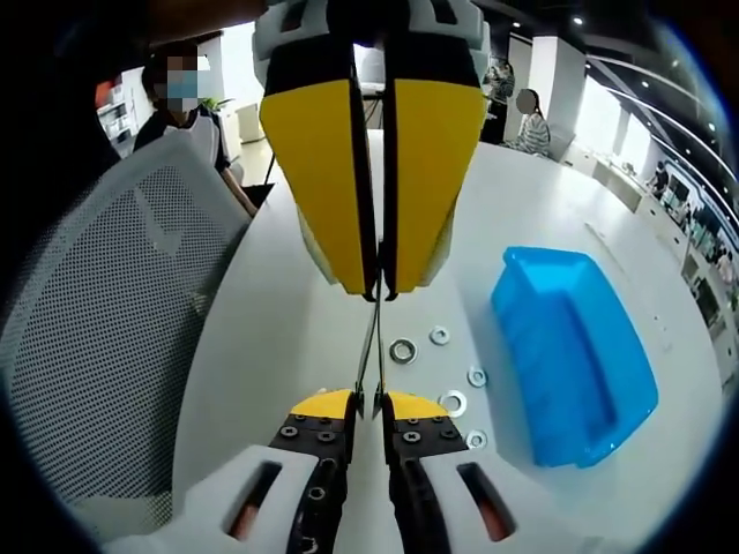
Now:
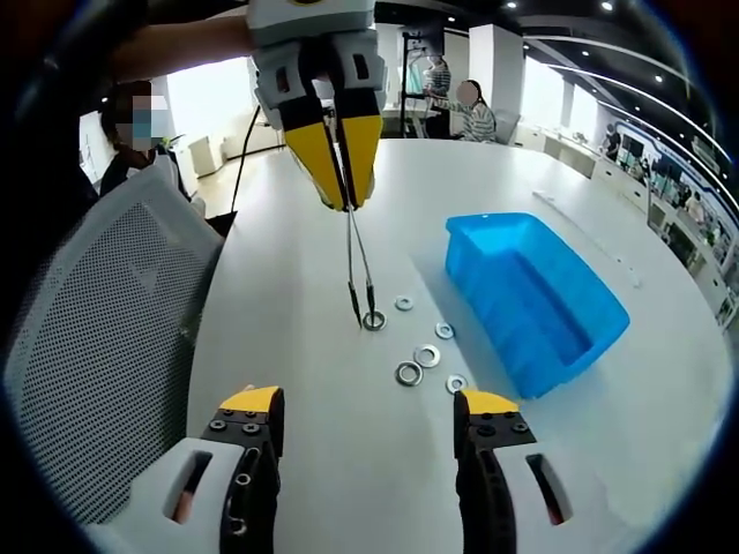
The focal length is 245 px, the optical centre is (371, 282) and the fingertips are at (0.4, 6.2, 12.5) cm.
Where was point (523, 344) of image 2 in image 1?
[555, 408]
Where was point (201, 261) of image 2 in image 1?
[225, 236]
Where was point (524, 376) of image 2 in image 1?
[545, 443]
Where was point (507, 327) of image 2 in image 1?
[543, 384]
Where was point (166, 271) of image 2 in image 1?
[188, 241]
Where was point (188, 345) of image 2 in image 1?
[198, 325]
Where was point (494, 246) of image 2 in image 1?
[547, 285]
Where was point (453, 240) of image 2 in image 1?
[507, 271]
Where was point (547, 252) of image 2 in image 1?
[597, 301]
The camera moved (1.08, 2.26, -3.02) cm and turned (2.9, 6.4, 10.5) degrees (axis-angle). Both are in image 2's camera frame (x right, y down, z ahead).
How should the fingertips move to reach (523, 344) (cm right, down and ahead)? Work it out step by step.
In image 1: (555, 408)
Lens distortion: too large to triangulate
Estimated depth ≈ 13.4 cm
Right of the camera ≈ 10.0 cm
Down from the camera ≈ 4.1 cm
Offset = (right, down, depth) - fingertips = (10.0, 4.1, 13.4) - (0.4, 6.2, 12.5) = (9.6, -2.1, 0.9) cm
If I closed now, would that point be between the fingertips? no
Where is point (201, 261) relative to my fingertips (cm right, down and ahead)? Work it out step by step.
In image 1: (225, 236)
Lens distortion: too large to triangulate
Estimated depth ≈ 25.2 cm
Right of the camera ≈ -21.3 cm
Down from the camera ≈ -2.6 cm
Offset = (right, down, depth) - fingertips = (-21.3, -2.6, 25.2) - (0.4, 6.2, 12.5) = (-21.7, -8.8, 12.7) cm
If I closed now, would that point be between the fingertips? no
